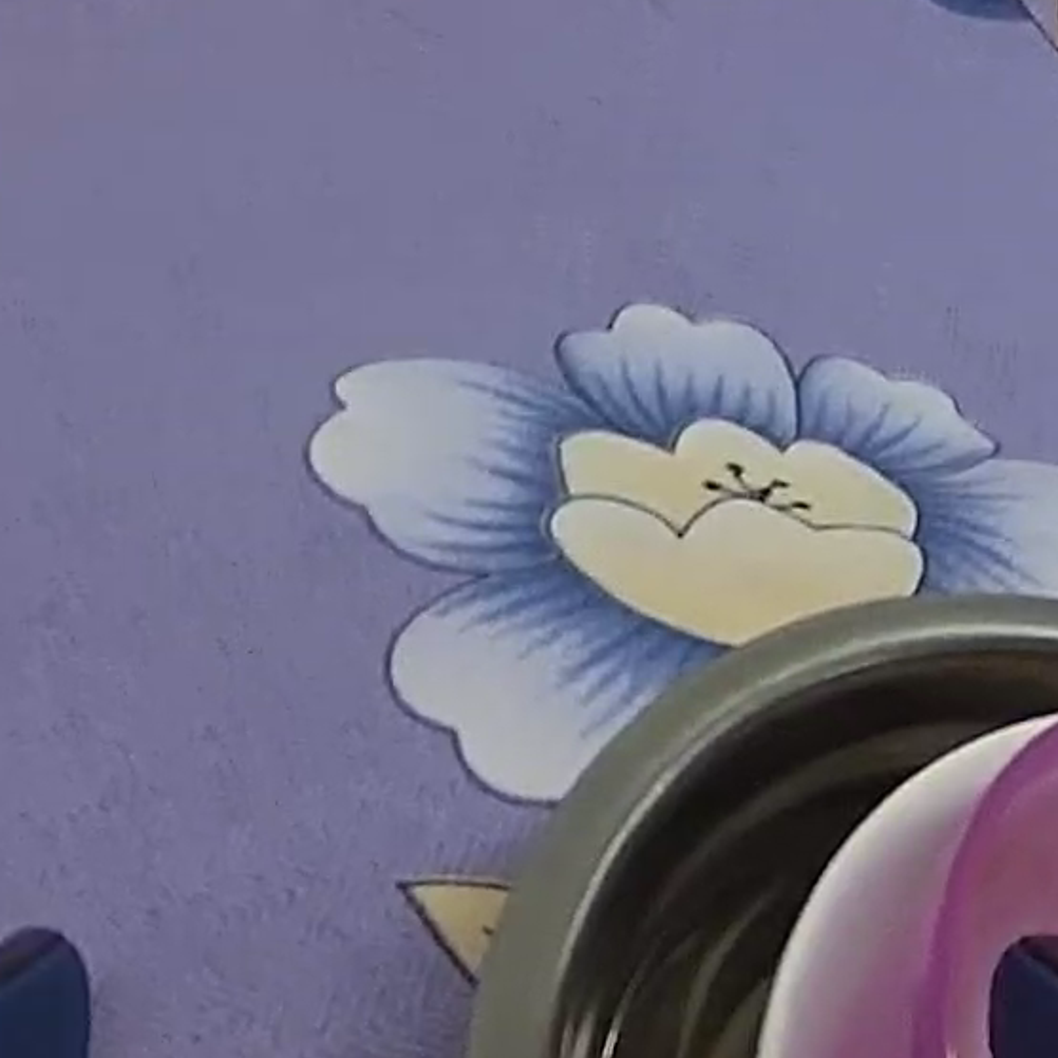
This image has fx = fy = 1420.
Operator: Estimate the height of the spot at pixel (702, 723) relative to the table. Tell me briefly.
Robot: It's 42 mm up.
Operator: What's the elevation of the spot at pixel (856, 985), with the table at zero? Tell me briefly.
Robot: Its height is 56 mm.
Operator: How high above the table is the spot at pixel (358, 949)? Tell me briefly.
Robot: It's 0 mm up.
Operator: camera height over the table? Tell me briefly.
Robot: The camera is at 161 mm.
